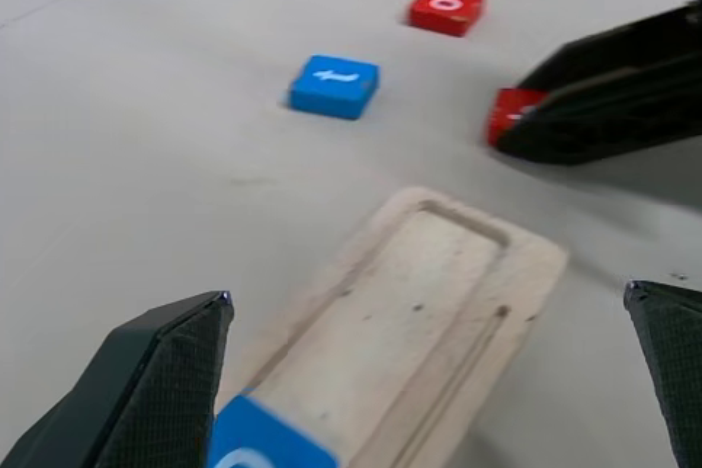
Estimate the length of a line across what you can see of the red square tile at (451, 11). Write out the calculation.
Actual size ≈ 3.3 cm
Endpoints: (413, 4), (478, 17)
Size in the image = sqrt((478 - 413)^2 + (17 - 4)^2) = 66 px
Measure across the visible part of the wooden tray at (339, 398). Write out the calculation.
Actual size ≈ 6.0 cm
Endpoints: (253, 345), (445, 463)
Size in the image = sqrt((445 - 253)^2 + (463 - 345)^2) = 225 px
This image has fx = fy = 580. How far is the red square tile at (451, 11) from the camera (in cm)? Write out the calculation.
Distance = focal length * actual size / size in the image = 580 * 3.3 / 66 = 29.0 cm
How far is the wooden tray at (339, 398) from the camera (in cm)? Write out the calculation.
Distance = focal length * actual size / size in the image = 580 * 6.0 / 225 = 15.5 cm
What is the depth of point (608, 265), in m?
0.18
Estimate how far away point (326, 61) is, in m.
0.24
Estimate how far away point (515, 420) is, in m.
0.14
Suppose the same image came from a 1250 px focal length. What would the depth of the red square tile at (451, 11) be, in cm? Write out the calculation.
Distance = focal length * actual size / size in the image = 1250 * 3.3 / 66 = 62.5 cm
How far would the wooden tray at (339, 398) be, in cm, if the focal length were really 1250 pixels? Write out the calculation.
Distance = focal length * actual size / size in the image = 1250 * 6.0 / 225 = 33.3 cm
